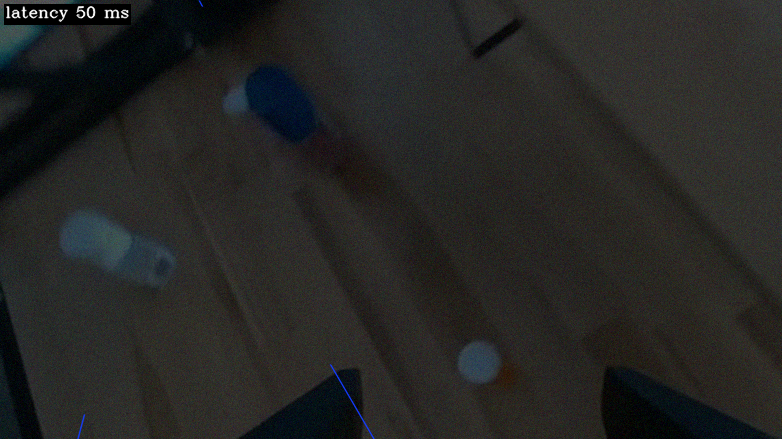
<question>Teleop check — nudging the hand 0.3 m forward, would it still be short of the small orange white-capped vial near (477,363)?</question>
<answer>no</answer>
